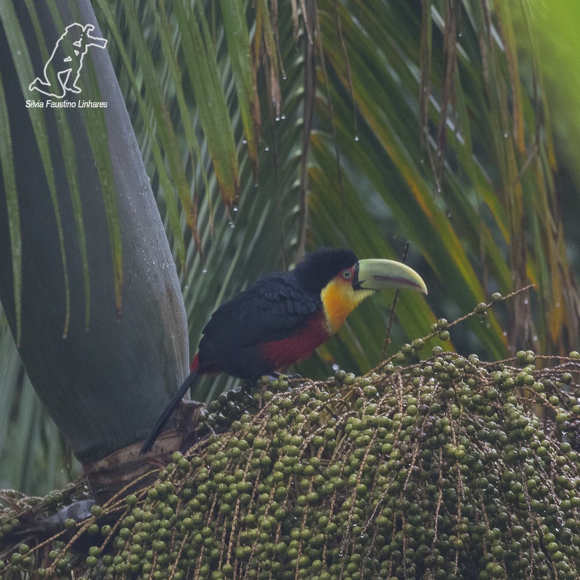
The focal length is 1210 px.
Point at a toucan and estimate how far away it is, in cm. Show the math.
Pixel: (286, 318)
Edge pixels: (142, 445), (391, 260)
Span in pixels = √((391 - 142)² + (445 - 260)²) = 310 px
Physical span ≈ 39.0 cm
Distance = focal length × physical span / span in pixels = 1210 × 39.0 / 310 = 152.2 cm
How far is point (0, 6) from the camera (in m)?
1.049
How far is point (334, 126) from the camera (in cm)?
150.7
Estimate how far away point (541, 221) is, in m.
1.454
